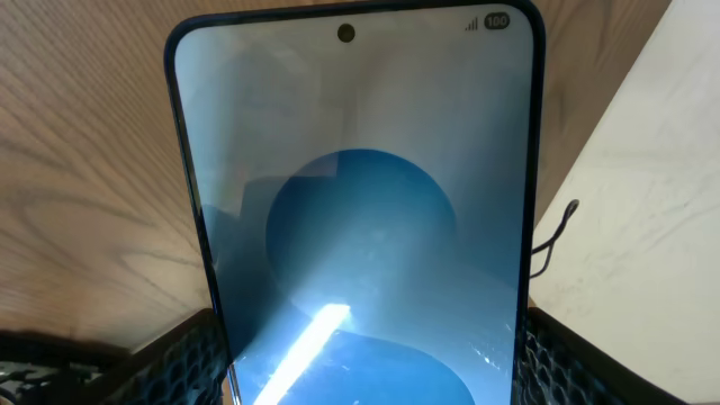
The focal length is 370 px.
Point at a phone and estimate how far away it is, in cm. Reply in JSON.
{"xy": [356, 107], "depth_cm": 7.3}
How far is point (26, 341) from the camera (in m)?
0.396
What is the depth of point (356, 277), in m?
0.084
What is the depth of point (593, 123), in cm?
49.1
